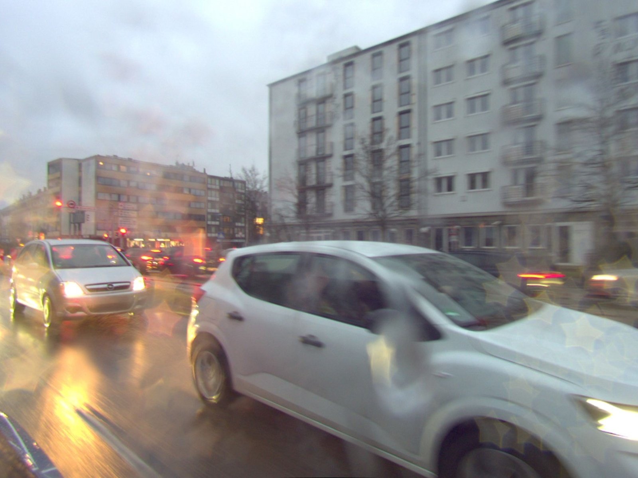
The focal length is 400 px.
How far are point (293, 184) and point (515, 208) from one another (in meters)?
21.3

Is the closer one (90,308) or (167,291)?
(90,308)

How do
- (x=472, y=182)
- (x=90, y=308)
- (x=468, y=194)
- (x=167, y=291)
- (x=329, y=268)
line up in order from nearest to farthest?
(x=329, y=268) < (x=90, y=308) < (x=167, y=291) < (x=468, y=194) < (x=472, y=182)

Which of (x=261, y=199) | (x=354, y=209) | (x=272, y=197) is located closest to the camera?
(x=354, y=209)

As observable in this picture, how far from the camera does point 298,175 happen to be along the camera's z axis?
40384mm

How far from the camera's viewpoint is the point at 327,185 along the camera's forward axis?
33611 mm

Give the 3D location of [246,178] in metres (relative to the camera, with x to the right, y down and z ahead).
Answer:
(-8.37, -6.86, 46.47)

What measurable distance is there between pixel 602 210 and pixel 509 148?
6988 mm

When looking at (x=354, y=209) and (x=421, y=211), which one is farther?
(x=354, y=209)

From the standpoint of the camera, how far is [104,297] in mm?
7924

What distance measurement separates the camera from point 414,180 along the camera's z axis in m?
31.9

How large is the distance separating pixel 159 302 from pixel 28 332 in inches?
569

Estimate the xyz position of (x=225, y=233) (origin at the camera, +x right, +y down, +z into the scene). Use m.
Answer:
(-10.46, -0.66, 45.40)

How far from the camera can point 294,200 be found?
4054cm

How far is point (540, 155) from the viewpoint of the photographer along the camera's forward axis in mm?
26004

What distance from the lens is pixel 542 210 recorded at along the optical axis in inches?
1017

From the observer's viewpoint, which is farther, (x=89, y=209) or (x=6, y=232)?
(x=89, y=209)

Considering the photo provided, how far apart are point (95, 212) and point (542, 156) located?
134ft

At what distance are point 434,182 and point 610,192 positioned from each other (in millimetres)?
13065

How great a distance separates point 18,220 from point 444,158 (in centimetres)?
2796

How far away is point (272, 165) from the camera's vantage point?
42.6 meters

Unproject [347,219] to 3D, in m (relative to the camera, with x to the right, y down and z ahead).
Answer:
(2.66, -1.72, 36.18)

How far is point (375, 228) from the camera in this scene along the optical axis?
34092mm
